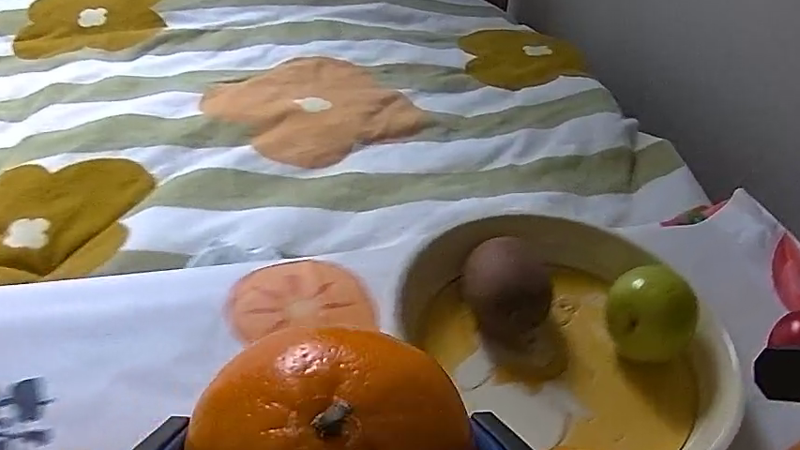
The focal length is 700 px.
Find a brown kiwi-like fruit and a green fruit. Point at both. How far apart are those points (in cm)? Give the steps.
Brown kiwi-like fruit: pixel (508, 283), depth: about 36.8 cm
Green fruit: pixel (649, 308), depth: about 34.7 cm
Difference across the image: about 7.6 cm
Depth difference = 36.8 - 34.7 = 2.1 cm
Total distance = sqrt(difference across the image^2 + depth difference^2) = sqrt(7.6^2 + 2.1^2) = 7.9 cm
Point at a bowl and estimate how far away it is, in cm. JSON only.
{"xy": [576, 245], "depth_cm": 42.3}
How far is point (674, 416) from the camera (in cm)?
34.3
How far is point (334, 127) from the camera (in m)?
0.90
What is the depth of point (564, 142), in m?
0.89
